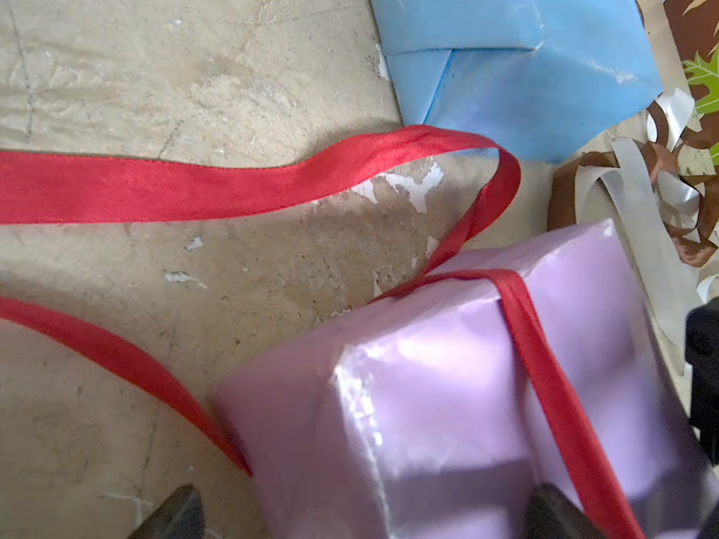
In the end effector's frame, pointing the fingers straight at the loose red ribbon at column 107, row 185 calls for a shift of 8.1 cm to the left and 5.6 cm up.
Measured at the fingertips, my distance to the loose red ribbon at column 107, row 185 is 11.6 cm.
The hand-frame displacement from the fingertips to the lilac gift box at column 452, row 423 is 1.8 cm to the right, 2.1 cm up and 0.5 cm forward.
